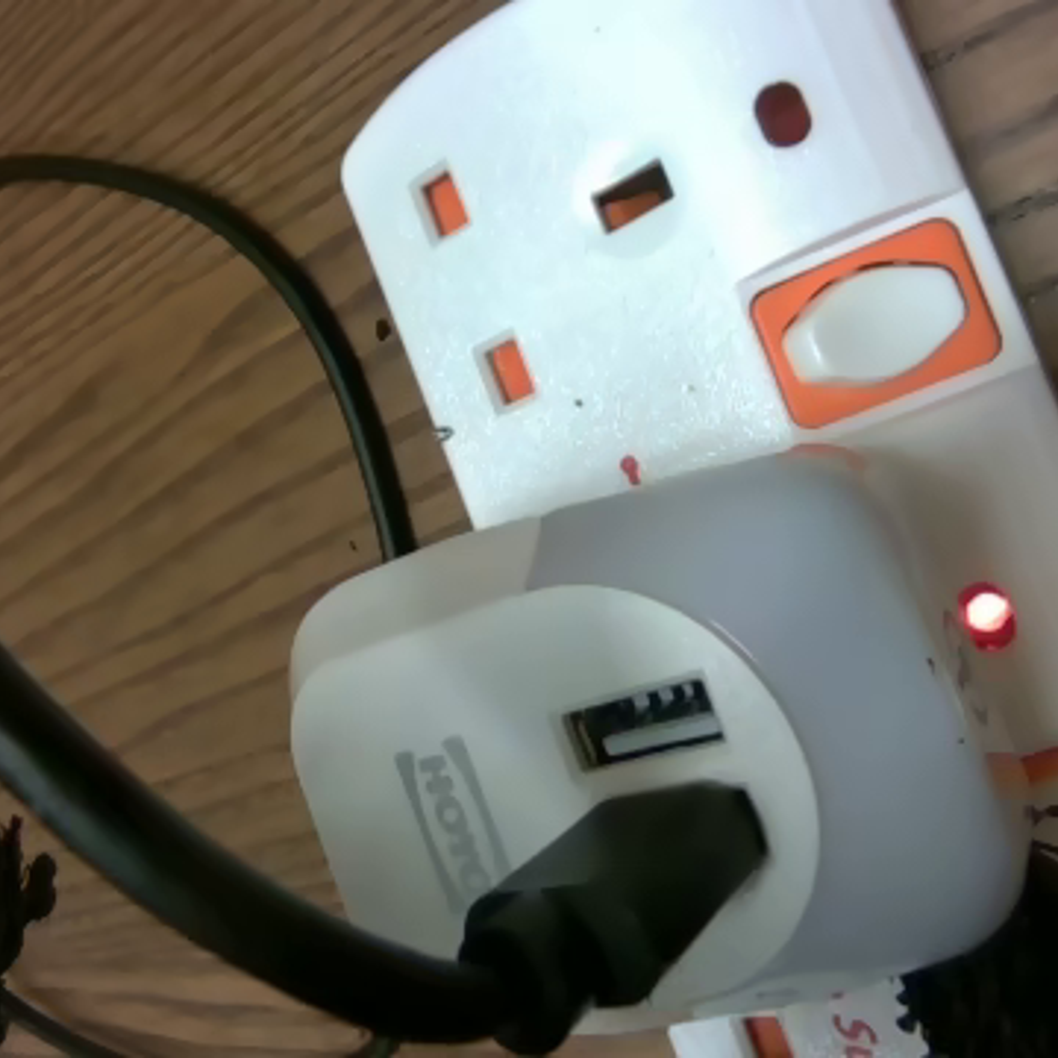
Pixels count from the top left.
Question: Which is nearer to us in this shot, the red light seen at (985,606) or the white adapter seen at (674,633)? Answer in a sentence.
Answer: The nearer one is the white adapter.

Question: width of the switch seen at (883,318)? Roughly is fine. Tell me briefly.
Answer: 1 centimeter wide.

Question: Please tell me the depth of the switch seen at (883,318) as seen from the camera. Roughly is fine. Tell me briefly.
Answer: 10 centimeters or so.

Question: What's the biggest dimension of the switch seen at (883,318)? Roughly is fine. Answer in a sentence.
Answer: I make the switch seen at (883,318) about 2 centimeters.

